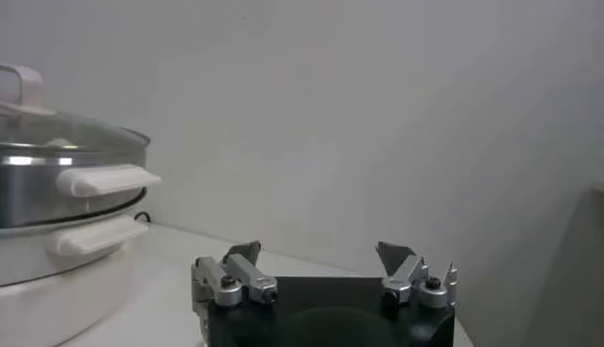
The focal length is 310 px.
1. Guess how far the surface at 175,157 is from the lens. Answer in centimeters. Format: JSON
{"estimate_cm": 66.9}
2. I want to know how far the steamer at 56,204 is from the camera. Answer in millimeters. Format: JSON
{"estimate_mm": 282}
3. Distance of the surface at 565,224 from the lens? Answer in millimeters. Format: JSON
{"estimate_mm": 564}
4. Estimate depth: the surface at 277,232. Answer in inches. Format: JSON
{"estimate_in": 25.6}
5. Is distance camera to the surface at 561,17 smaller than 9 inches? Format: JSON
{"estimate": false}
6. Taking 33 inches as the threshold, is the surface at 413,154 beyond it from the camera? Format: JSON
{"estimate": false}
